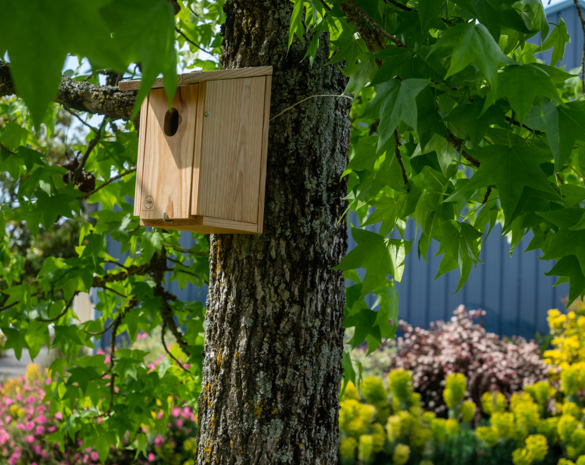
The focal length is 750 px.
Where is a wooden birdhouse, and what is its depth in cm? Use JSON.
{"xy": [204, 152], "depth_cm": 115.5}
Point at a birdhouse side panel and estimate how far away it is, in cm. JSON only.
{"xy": [231, 150], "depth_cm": 117.6}
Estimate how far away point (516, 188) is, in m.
0.835
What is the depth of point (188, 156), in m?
1.165
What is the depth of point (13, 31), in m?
0.647
